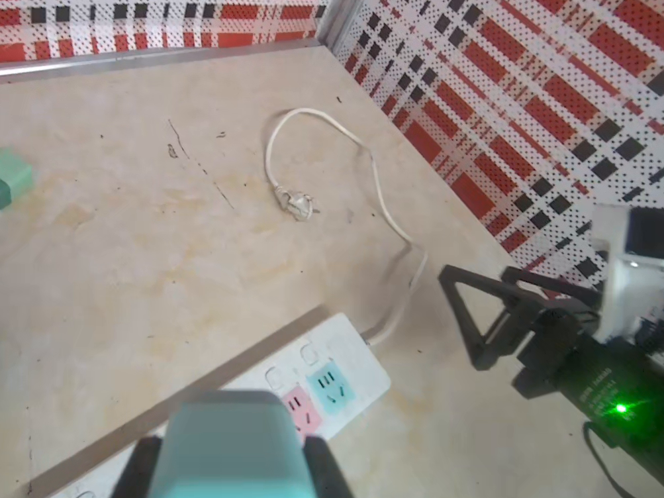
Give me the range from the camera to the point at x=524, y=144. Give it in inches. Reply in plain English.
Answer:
Depth: 27.3in.
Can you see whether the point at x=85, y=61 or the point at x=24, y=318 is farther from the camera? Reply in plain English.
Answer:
Probably the point at x=85, y=61.
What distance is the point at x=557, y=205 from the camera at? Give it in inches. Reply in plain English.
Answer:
It's roughly 27.3in from the lens.
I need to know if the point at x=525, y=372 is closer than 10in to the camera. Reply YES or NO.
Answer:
NO
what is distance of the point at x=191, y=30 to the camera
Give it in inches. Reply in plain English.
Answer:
That's 25.4in.
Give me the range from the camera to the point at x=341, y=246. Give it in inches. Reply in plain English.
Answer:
It's roughly 21.6in from the lens.
